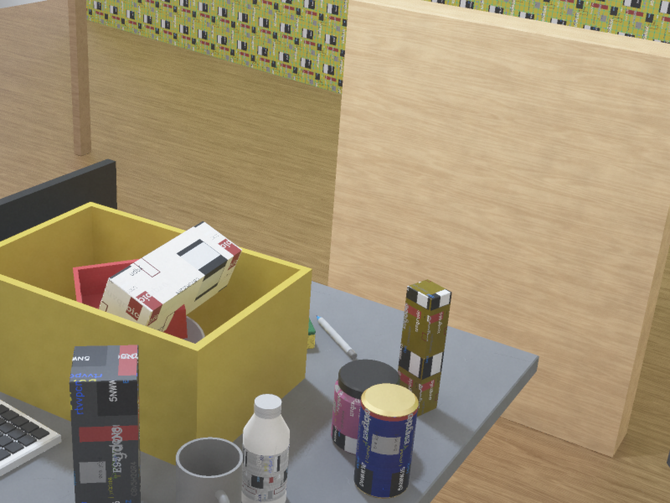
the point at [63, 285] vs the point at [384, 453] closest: the point at [384, 453]
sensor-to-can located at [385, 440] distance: 1.14 m
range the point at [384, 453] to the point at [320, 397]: 0.23 m
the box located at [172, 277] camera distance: 1.24 m
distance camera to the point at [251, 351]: 1.24 m
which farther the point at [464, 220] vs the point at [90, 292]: the point at [464, 220]
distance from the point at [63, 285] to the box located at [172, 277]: 0.29 m
